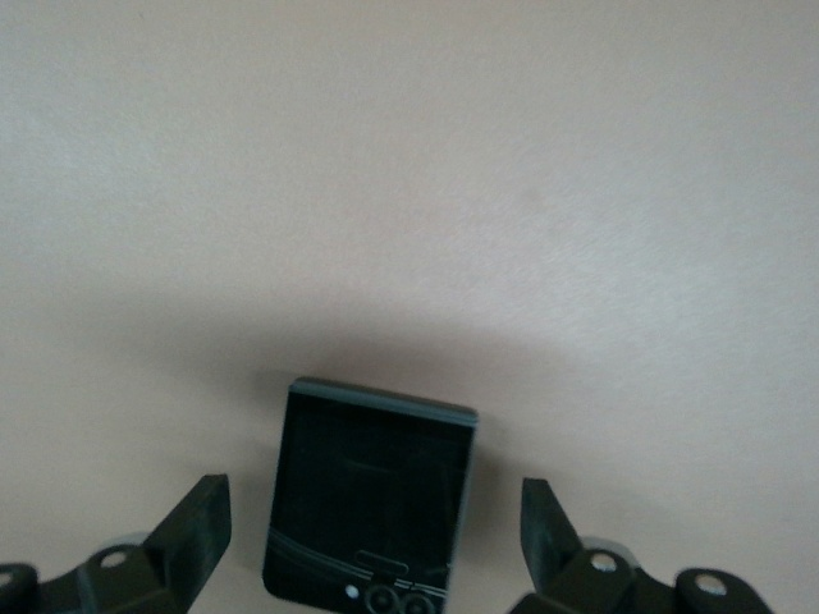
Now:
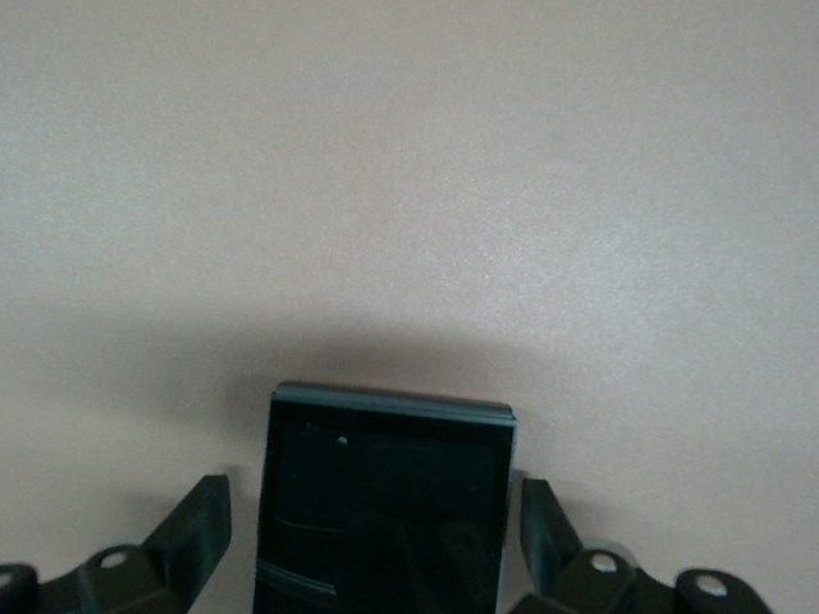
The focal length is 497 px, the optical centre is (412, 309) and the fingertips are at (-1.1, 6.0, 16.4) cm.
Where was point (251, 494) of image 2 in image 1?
[269, 469]
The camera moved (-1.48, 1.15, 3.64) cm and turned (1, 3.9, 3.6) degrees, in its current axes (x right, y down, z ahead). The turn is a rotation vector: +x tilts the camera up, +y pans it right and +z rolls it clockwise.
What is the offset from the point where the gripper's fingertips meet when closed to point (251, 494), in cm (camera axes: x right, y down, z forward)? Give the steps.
Same point in image 1: (269, 469)
Lens distortion: small
Corrected for the turn = (269, 469) rotated by (-1, -3.9, -3.6) degrees = (242, 492)
Parallax in x = 242 - 251 = -9 px, too small to triangulate
Depth by eye ≈ 16.1 cm
Right of the camera = (x - centre x) × depth / focal length = (251 - 412) × 16.1 / 497 = -5.2 cm
Down from the camera = (y - centre y) × depth / focal length = (494 - 309) × 16.1 / 497 = 6.0 cm
From the fingertips = (right, down, depth) - fingertips = (-5.2, 6.0, 16.1) - (-1.1, 6.0, 16.4) = (-4.1, 0.0, -0.3) cm
Would closing now pinch that exact spot? maybe
